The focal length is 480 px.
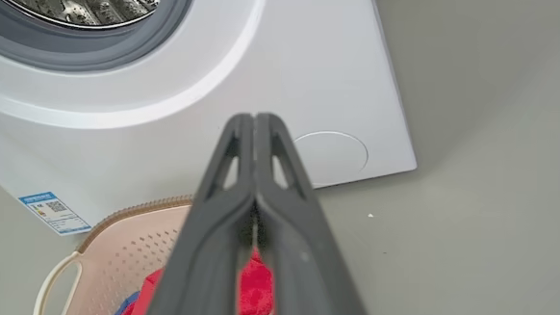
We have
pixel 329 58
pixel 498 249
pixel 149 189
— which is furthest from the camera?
pixel 149 189

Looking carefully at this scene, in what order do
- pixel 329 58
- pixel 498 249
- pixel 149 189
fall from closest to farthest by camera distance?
pixel 329 58 → pixel 498 249 → pixel 149 189

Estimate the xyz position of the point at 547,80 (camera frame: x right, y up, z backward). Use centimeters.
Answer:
(39.9, 11.6, -72.8)

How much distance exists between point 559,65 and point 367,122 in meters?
0.360

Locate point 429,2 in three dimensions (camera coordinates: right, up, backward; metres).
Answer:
(0.298, 0.310, -0.947)

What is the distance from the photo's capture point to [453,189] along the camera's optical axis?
66.9 centimetres

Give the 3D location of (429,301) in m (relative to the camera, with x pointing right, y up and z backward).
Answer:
(0.172, -0.166, -0.590)

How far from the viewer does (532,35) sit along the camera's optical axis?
79.5 centimetres

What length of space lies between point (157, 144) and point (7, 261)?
487mm

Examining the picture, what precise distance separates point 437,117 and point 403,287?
28.2 centimetres

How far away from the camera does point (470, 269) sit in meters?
0.597

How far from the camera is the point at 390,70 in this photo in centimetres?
54.0

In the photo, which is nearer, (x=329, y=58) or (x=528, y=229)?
(x=329, y=58)

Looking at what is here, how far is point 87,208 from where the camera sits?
2.494ft

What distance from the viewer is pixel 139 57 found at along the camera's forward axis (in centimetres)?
54.7

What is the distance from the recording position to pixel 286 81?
54.7 cm

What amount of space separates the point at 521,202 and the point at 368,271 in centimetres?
21.1

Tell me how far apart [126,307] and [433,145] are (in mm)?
491

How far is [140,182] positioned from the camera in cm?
70.1

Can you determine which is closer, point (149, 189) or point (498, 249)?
point (498, 249)

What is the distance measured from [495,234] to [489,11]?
45.8cm

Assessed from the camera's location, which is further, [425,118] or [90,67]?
[425,118]

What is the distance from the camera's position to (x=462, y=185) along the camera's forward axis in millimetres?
669
